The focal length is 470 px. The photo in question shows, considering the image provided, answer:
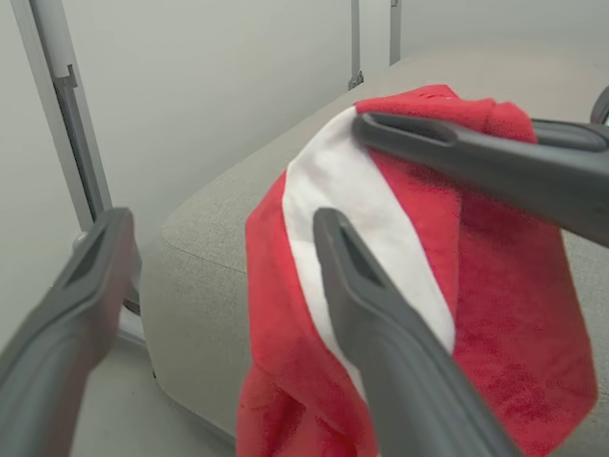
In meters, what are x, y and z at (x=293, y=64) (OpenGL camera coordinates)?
(-0.026, 0.436, -1.223)

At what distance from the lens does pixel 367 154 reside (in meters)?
0.155

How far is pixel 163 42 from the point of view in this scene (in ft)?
2.608

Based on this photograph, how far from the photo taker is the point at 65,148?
0.668m

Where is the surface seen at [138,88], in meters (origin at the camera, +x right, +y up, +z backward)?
(-0.287, 0.245, -0.770)

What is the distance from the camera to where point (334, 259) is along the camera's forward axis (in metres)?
0.090

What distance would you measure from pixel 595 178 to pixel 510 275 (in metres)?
0.038

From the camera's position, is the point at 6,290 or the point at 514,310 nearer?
the point at 514,310

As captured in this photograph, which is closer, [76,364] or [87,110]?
[76,364]

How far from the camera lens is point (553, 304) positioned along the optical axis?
0.511 ft

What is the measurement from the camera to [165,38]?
80.1 cm

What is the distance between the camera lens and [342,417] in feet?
0.427

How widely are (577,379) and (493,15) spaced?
1.250 m

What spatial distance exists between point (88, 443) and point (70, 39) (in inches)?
23.74

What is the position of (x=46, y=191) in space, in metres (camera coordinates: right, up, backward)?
(-0.385, 0.053, -0.656)

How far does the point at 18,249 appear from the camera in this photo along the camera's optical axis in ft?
2.079

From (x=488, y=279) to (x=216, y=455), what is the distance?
2.058ft

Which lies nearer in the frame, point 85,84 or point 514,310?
point 514,310

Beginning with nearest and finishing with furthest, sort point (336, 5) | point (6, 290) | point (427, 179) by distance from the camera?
point (427, 179), point (6, 290), point (336, 5)

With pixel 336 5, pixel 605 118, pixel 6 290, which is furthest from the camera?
pixel 336 5

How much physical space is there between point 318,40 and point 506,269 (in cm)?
127.5

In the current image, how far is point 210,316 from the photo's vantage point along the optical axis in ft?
1.589
